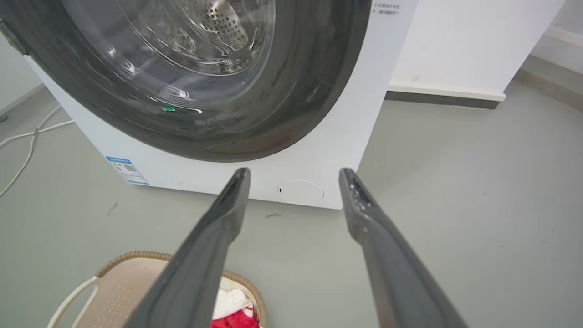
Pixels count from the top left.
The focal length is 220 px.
(1) Give the depth of the spot at (x=82, y=118) relative to the camera. Measure in inches. No need to be exact.
Solution: 19 inches.
(2) Depth estimate for the spot at (x=501, y=161), please. Measure in inches. No need to be exact.
Solution: 29 inches.
(3) Determine the additional camera distance of the spot at (x=386, y=115) over the spot at (x=195, y=145). Measure in inches. No need to be exact.
Solution: 20 inches.
